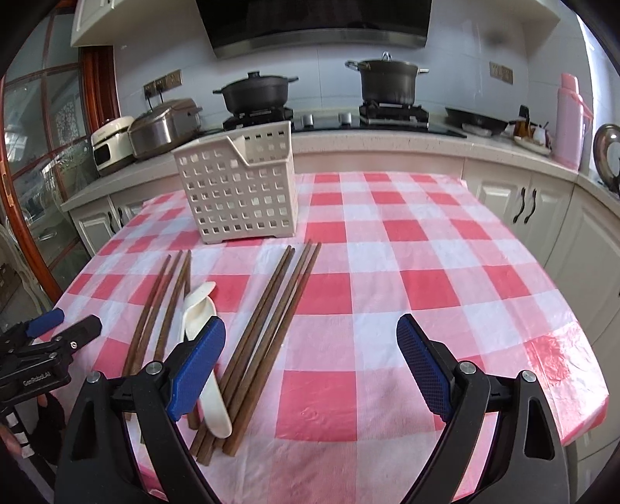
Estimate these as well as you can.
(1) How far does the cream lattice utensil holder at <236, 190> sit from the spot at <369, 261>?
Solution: 0.185 m
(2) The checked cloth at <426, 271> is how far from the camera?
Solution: 0.248 m
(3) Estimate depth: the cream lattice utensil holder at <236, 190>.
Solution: 0.283 m
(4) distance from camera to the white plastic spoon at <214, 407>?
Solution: 0.130 m
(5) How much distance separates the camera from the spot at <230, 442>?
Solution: 0.121 m
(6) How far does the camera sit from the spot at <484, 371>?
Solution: 0.143 m
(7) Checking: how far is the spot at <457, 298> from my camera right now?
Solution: 0.211 m
